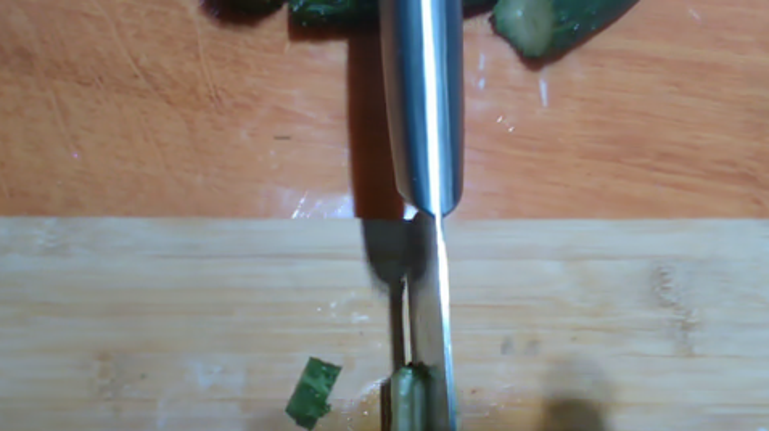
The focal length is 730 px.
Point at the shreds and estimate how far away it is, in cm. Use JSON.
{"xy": [312, 393], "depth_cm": 28.9}
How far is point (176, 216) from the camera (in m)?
0.31
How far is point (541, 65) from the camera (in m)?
0.32
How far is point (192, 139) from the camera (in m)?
0.32
